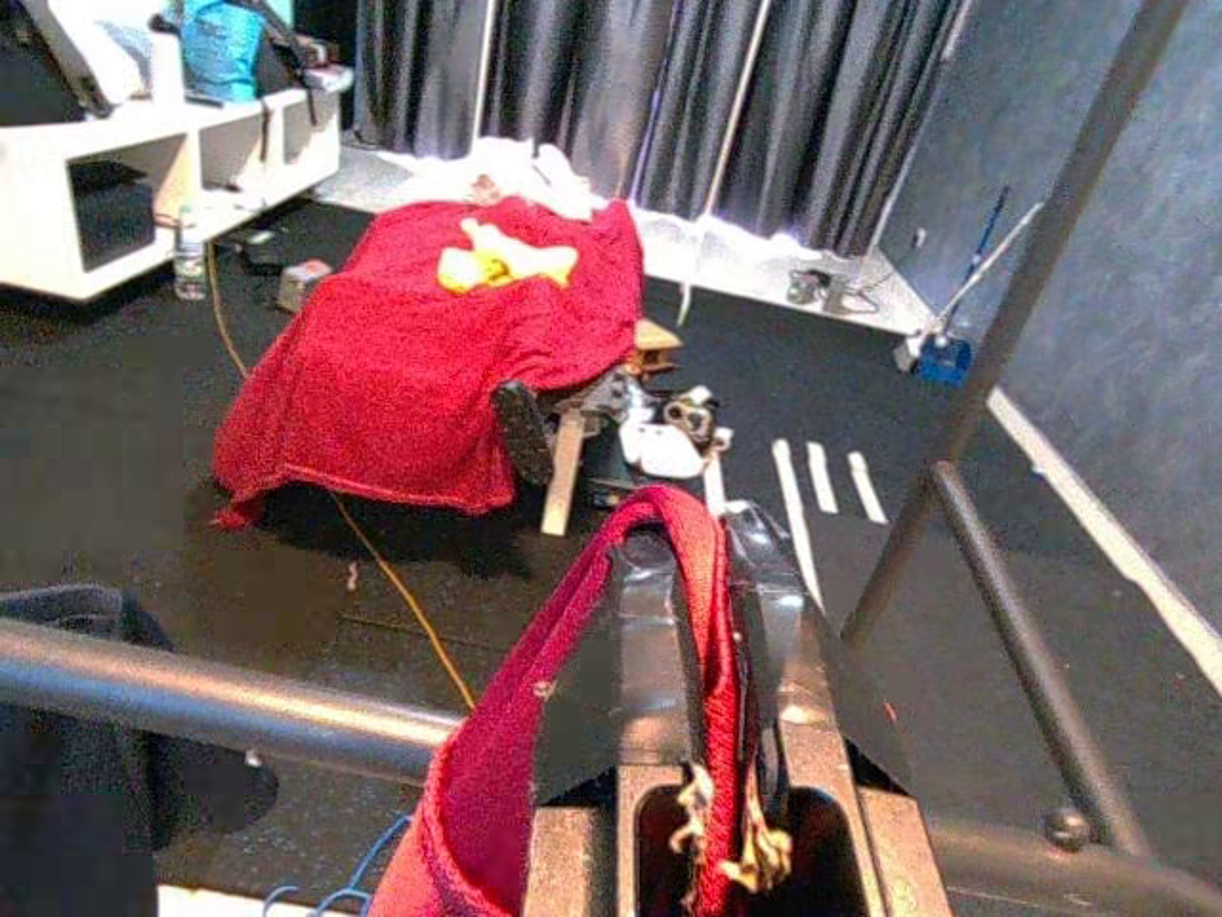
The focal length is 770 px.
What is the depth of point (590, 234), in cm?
155.2
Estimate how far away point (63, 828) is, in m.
0.389
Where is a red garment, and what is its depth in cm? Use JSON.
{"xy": [461, 860], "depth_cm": 9.1}
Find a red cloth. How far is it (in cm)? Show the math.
Location: (367, 402)
Edges: (257, 367), (629, 349)
Size in the image = sqrt((629 - 257)**2 + (367 - 349)**2) = 372 px
Actual size ~ 61.8 cm
Depth = focal length * actual size / size in the image = 770 * 61.8 / 372 = 127.9 cm
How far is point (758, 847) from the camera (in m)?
0.066
